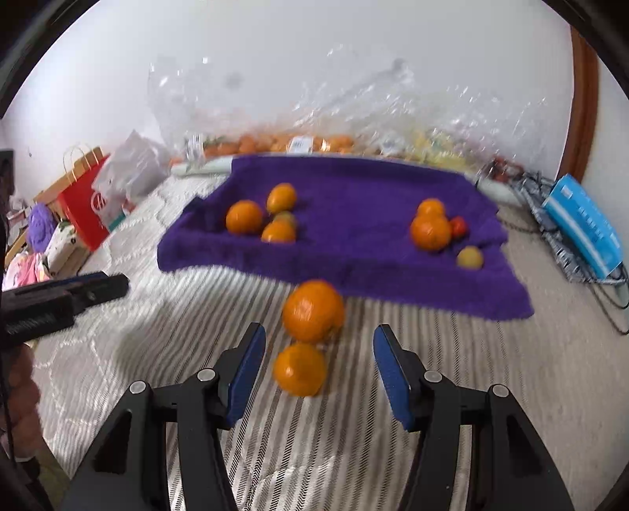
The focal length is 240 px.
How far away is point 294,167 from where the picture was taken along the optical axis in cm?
34.3

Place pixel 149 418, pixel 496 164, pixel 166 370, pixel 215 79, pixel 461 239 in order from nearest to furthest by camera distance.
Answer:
1. pixel 149 418
2. pixel 166 370
3. pixel 461 239
4. pixel 496 164
5. pixel 215 79

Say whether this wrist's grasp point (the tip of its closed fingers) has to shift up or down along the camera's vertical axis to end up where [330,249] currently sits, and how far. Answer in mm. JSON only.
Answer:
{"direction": "up", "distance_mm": 51}

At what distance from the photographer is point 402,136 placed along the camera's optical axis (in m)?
0.339

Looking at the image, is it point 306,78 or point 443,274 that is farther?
point 306,78

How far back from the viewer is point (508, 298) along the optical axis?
160mm

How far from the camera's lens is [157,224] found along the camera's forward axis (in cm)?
31.7

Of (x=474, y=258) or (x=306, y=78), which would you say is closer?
(x=474, y=258)

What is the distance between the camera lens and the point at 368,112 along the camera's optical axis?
368mm

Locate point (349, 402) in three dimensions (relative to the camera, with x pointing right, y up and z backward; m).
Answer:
(0.020, -0.089, -0.141)

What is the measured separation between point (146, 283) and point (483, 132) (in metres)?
0.545

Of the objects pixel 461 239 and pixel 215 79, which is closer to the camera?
pixel 461 239

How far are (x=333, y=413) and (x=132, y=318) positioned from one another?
216mm

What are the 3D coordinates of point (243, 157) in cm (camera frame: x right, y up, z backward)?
(-12.2, 17.8, -34.9)

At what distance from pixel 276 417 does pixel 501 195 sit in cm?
40.6

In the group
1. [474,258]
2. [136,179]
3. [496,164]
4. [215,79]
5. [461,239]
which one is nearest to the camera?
[474,258]

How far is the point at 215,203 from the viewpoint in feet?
0.866

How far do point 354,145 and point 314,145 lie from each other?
2.76 inches

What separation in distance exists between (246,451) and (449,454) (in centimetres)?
13.3

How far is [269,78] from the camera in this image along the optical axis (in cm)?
37.5

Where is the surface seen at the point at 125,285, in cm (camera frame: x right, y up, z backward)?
(-14.4, -1.4, -13.8)

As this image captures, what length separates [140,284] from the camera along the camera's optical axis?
228mm

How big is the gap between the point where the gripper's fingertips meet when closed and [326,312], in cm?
2.9

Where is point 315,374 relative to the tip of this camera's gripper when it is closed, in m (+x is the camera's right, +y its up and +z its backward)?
(-0.003, -0.029, -0.009)

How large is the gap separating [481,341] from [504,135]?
0.381m

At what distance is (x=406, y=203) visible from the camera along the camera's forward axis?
0.943 feet

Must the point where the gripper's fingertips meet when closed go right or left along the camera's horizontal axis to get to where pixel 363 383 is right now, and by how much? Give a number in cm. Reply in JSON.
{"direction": "right", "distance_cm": 2.9}
